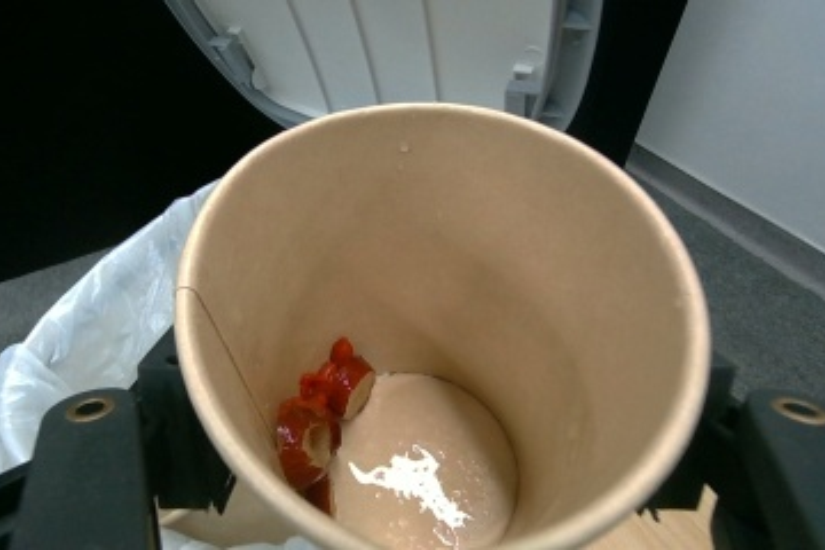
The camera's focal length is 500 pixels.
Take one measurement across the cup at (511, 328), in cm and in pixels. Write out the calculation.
Physical size ≈ 7.2 cm
Edges: (177, 322), (708, 333)
Apparent size = √((708 − 177)² + (333 − 322)²) = 531 px
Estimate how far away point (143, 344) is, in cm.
24.6
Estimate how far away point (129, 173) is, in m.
0.68
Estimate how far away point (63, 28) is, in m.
0.55
